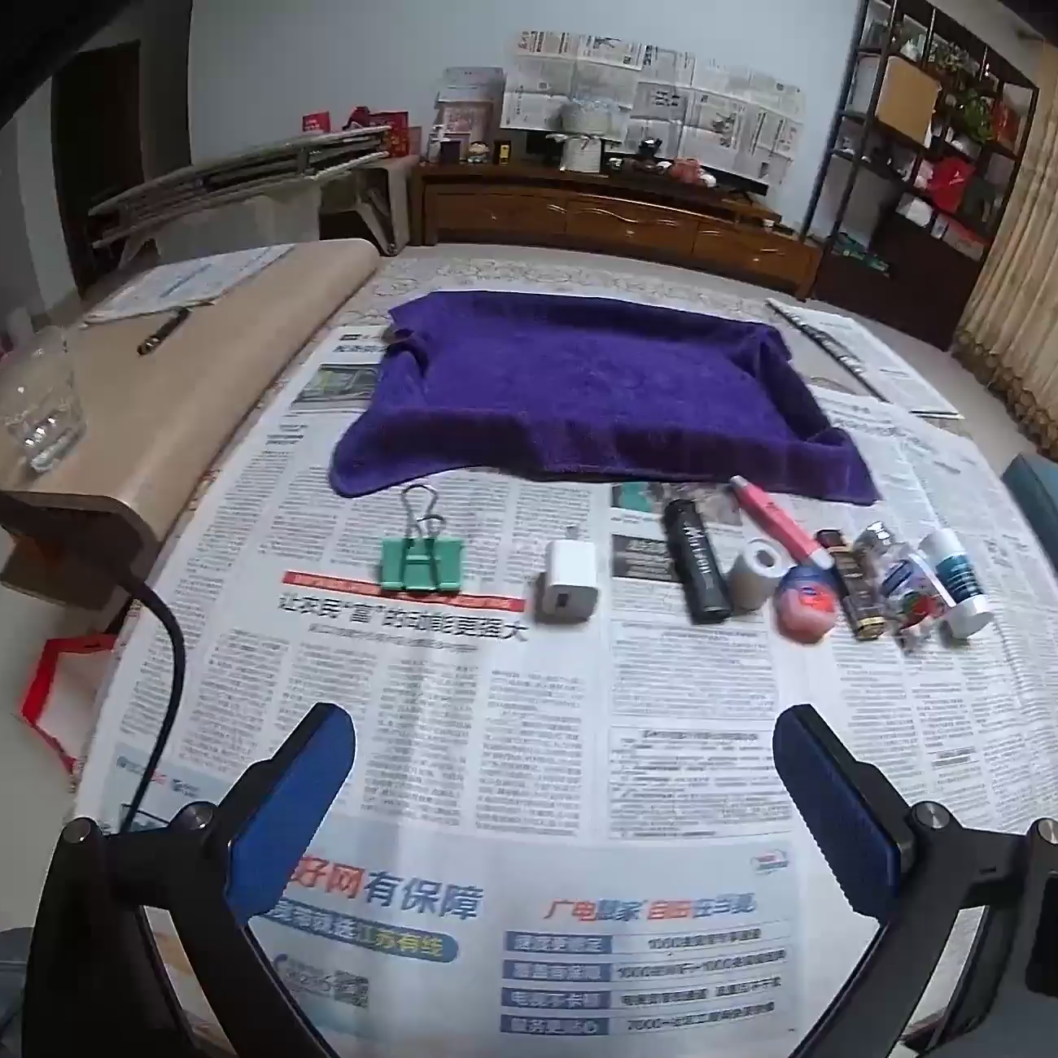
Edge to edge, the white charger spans 25 millimeters.
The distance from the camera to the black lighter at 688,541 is 277 millimeters.
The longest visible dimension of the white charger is 43 millimeters.
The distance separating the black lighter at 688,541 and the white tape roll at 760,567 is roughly 46 millimeters.
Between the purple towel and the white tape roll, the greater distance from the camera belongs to the purple towel.
